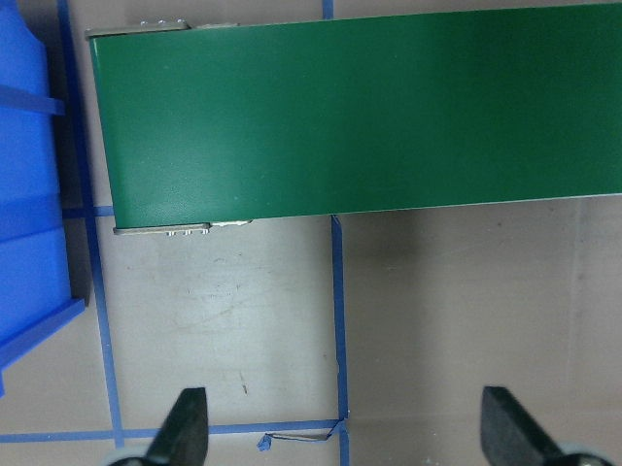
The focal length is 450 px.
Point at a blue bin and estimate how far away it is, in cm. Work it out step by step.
Position in the image: (37, 305)
Edges: (42, 45), (42, 340)
Size in pixels = 340 − 45 = 295 px
Physical size ≈ 25.3 cm
Depth = focal length × physical size ÷ size in pixels = 450 × 25.3 ÷ 295 = 38.6 cm
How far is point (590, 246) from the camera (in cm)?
44.6
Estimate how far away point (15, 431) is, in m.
0.471
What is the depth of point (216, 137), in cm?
35.6
